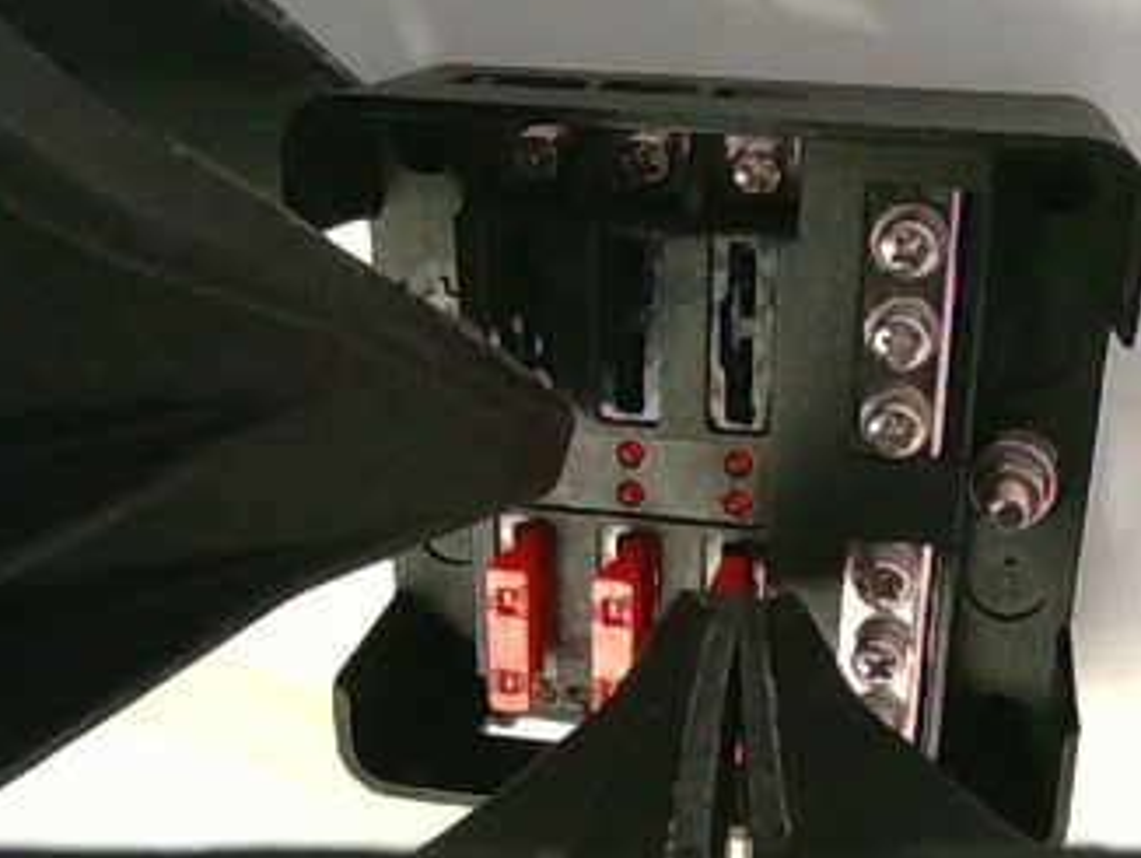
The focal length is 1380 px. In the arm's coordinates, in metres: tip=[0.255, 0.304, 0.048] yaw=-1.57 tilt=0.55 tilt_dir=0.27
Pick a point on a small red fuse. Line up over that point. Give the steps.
Small red fuse: at (523, 600)
Spot straight below the gripper: (736, 560)
Gap right in the picture ≈ -0.024 m
Gap up in the picture ≈ -0.004 m
Picture right, in the arm's axes = (cos(yaw), sin(yaw)) = (cos(-1.57), sin(-1.57)) = (0.001, -1.000)
Picture up, in the arm's axes = (-sin(yaw), cos(yaw)) = (1.000, 0.001)
Move = gap right * picture right + gap up * picture up = -0.024 * (0.001, -1.000) + (-0.004) * (1.000, 0.001) = (-0.004, 0.024) m
New position = tip + move = (0.255, 0.304) + (-0.004, 0.024) = (0.251, 0.328) m
Length of the move = sqrt((-0.004)^2 + 0.024^2) = 0.024 m
Already lined up (within 0.02 m)? 0.024 >= 0.02, so no
